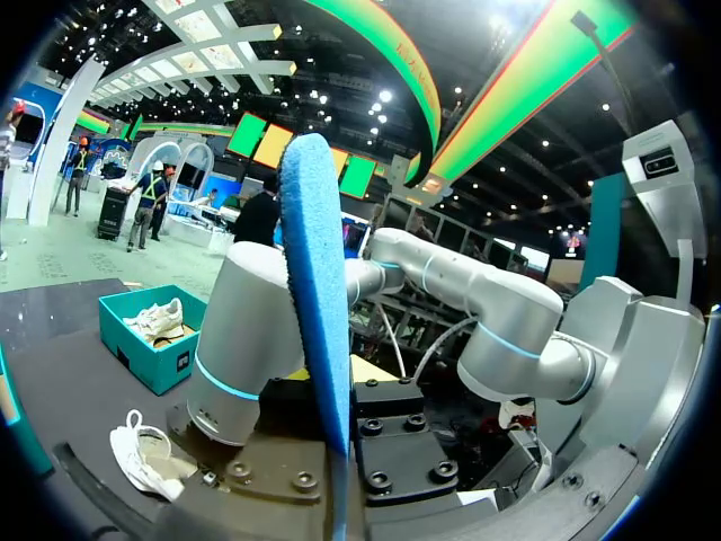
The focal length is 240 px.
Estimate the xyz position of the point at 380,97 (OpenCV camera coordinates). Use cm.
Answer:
(58.4, -363.9, 406.6)

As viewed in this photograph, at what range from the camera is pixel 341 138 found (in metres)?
5.98

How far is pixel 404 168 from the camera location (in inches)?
234.27

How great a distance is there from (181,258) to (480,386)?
439.7cm

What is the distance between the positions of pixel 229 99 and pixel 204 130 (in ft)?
3.96

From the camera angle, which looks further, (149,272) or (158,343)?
(149,272)

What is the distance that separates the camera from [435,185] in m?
5.86

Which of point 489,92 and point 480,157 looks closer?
point 489,92

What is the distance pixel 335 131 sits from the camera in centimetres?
589.9

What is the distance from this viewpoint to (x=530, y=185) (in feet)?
14.98

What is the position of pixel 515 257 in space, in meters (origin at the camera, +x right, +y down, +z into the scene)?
(1.755, -0.132, 2.140)

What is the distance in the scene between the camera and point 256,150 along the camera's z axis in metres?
5.63

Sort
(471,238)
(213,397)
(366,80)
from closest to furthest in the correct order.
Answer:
(213,397) < (471,238) < (366,80)

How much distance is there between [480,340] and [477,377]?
5.2cm

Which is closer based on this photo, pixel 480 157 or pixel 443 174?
pixel 480 157

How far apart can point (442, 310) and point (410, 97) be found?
3.64 metres

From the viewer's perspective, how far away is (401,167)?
234.18 inches

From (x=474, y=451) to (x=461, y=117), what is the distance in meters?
4.87

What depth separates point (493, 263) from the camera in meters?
2.18

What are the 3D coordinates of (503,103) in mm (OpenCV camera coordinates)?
(2196, -2433, 2314)

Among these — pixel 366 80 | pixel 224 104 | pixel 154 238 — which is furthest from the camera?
pixel 224 104

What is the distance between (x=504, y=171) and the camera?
471.8cm

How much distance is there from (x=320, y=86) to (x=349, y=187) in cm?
286.8
